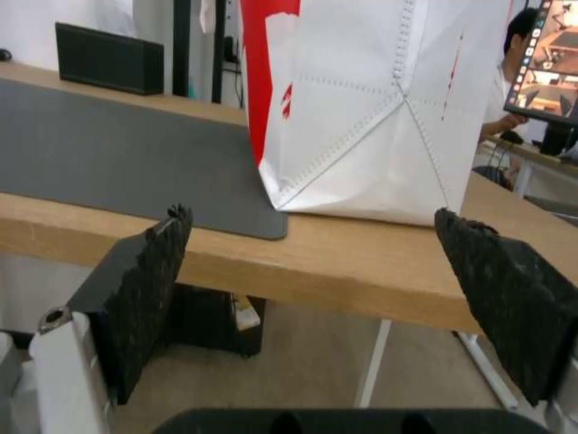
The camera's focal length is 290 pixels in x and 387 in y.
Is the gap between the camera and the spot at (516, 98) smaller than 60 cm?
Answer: No.
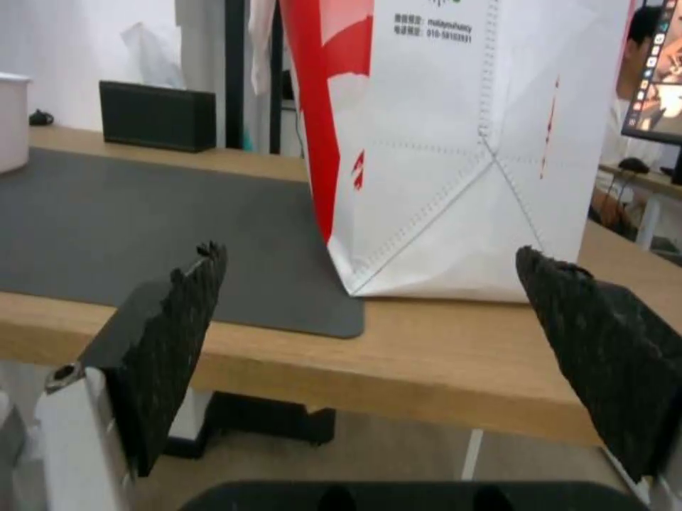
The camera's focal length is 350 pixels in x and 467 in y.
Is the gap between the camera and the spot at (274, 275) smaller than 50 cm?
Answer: Yes.
